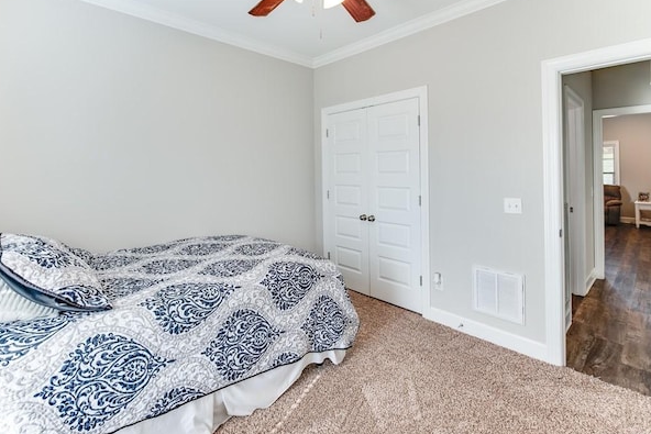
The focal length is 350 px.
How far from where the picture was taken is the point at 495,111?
257 cm

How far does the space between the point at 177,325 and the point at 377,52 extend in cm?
292

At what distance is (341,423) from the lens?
1794 millimetres

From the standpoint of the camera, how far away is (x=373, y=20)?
294 centimetres

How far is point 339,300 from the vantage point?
7.67 ft

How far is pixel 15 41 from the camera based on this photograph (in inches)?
87.6

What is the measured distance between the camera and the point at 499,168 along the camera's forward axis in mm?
2571

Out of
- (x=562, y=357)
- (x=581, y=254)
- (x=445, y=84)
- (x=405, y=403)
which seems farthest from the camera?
(x=581, y=254)

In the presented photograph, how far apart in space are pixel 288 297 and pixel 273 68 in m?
2.50

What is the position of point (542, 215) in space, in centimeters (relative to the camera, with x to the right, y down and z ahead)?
(148, -1, 236)

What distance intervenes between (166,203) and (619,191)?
9.65 metres

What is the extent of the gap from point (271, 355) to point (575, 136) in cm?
361

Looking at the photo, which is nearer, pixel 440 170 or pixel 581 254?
pixel 440 170

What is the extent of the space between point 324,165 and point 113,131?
2064 mm

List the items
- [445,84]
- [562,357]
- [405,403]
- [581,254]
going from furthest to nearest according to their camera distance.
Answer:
[581,254]
[445,84]
[562,357]
[405,403]

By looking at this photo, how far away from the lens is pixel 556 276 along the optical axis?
91.4 inches

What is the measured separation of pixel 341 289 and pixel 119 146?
78.2 inches

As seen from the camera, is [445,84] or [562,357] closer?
[562,357]

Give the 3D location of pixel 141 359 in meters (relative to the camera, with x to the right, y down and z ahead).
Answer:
(-0.81, 0.62, 1.52)

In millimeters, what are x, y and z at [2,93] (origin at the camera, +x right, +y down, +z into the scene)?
(-2031, -775, 2190)

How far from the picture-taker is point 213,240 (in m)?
2.95

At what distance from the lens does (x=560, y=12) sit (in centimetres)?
222
